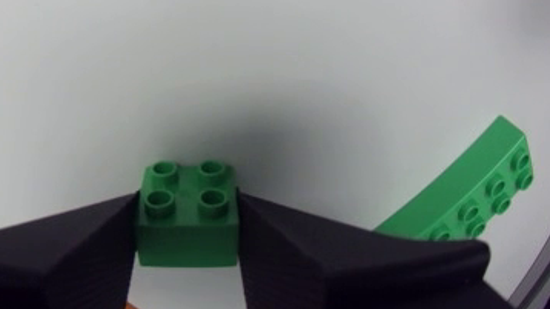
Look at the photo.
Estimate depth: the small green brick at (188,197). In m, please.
about 0.11 m
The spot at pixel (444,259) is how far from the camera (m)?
about 0.05 m
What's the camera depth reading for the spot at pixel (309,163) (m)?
about 0.13 m
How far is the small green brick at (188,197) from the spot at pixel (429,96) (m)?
about 0.10 m
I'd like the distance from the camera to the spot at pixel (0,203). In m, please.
about 0.12 m
